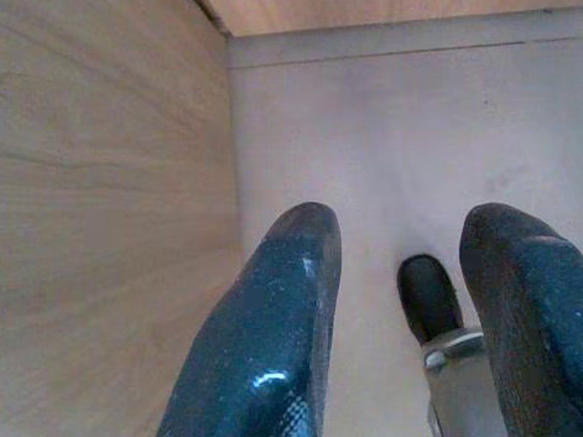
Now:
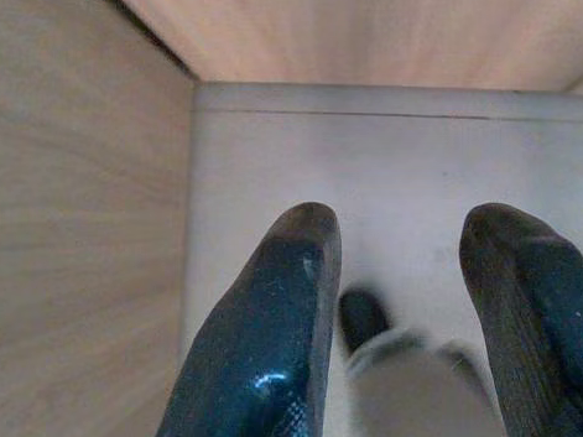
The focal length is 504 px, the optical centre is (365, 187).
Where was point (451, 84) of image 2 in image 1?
[484, 10]
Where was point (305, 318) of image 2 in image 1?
on the gripper
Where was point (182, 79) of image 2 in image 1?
[215, 33]
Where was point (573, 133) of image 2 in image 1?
out of view
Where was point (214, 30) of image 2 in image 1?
out of view
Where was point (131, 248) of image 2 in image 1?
[196, 199]
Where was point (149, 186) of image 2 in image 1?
[202, 139]
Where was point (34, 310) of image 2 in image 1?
[129, 246]
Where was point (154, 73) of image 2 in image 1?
[193, 24]
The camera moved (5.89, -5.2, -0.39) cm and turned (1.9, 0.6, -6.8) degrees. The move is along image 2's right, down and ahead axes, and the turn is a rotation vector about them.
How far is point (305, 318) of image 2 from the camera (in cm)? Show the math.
In image 1: it moves with the camera, so can't triangulate
Estimated depth ≈ 6.1 cm
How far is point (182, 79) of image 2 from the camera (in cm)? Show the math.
In image 1: (215, 33)
Lens distortion: small
With the camera's turn undone = (215, 33) rotated by (-1.9, -0.6, 6.8) degrees = (229, 34)
Disparity in x = 229 - 182 = 47 px
Pixels from centre = 229 - 365 = -136 px
Depth = (focal length × move right - pixels from centre × move ahead) / disparity = (504 × 5.89 - (-136) × (-0.39)) / 47 = (2968.56 - 53.04) / 47 = 2915.52 / 47 = 62.0 cm
